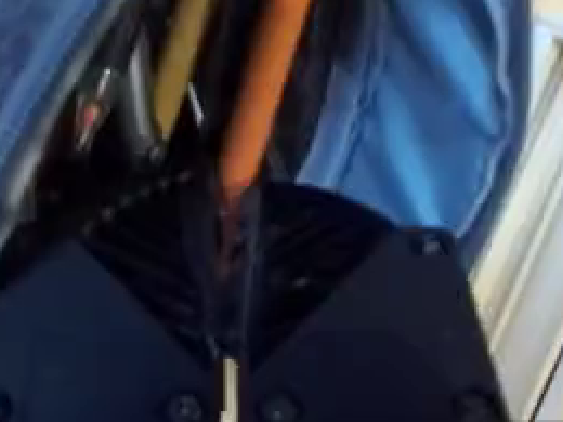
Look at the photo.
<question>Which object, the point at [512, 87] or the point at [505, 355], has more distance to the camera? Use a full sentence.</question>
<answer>Comparing the point at [512, 87] with the point at [505, 355], the object at greater depth is the point at [505, 355].</answer>
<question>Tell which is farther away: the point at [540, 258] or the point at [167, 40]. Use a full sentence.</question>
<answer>Looking at the point at [540, 258] and the point at [167, 40], the one further back is the point at [540, 258].</answer>
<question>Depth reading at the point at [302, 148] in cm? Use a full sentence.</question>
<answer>Seen from the camera, the point at [302, 148] lies at a depth of 22.1 cm.</answer>
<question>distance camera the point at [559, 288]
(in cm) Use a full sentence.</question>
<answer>Measured from the camera, the point at [559, 288] is 34.1 cm away.</answer>
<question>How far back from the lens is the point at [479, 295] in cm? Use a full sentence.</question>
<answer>The camera is separated from the point at [479, 295] by 35.0 cm.</answer>
